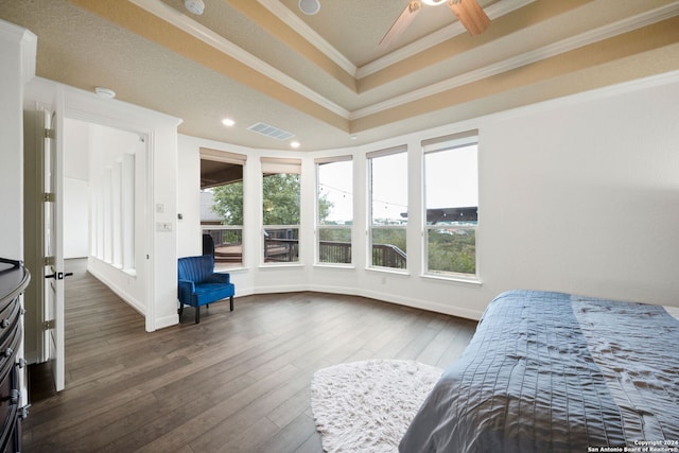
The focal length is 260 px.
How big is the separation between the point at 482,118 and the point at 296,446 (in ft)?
12.8

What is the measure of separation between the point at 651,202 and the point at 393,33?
2.97 metres

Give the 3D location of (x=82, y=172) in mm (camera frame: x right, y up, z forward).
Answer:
(-7874, 1656, 7895)

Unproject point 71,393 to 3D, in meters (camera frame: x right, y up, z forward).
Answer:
(-2.06, -1.28, 1.98)

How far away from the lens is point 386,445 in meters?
1.48

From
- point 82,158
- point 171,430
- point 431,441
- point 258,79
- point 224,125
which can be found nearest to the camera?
point 431,441

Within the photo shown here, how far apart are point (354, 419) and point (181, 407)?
4.01 feet

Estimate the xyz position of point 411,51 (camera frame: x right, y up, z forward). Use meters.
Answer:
(0.77, 1.88, 2.77)

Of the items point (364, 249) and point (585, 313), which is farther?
point (364, 249)

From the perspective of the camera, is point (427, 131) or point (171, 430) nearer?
point (171, 430)

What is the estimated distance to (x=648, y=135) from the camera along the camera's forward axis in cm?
252

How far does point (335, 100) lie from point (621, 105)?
3.07m

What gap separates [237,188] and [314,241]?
1680 millimetres

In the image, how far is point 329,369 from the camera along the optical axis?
7.47ft

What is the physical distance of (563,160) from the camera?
9.54ft

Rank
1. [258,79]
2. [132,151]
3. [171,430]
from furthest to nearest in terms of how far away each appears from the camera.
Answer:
[132,151]
[258,79]
[171,430]

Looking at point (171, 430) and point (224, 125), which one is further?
point (224, 125)

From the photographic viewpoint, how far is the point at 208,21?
6.90ft

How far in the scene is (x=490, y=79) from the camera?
274 cm

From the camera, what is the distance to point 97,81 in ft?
7.90

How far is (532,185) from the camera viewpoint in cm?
309

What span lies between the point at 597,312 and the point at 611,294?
1.27 meters

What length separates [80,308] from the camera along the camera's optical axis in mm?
4008
